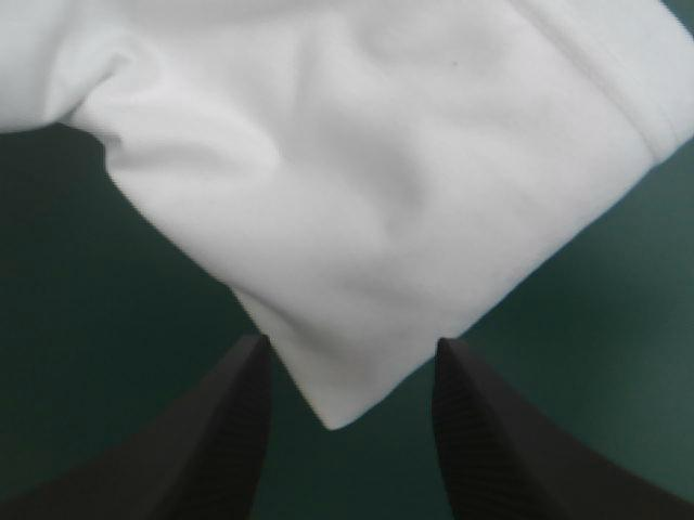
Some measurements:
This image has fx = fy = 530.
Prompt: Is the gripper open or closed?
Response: Open

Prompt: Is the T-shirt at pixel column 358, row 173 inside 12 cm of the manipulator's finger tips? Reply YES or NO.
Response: YES.

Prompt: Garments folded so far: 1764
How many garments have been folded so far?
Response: So far, 1764 garments have been folded.

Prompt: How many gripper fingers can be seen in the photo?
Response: Two

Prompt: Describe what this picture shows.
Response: A piece of white fabric with a stitched hem lies on a dark green surface, with dark gripper fingers reaching in from the bottom edge.

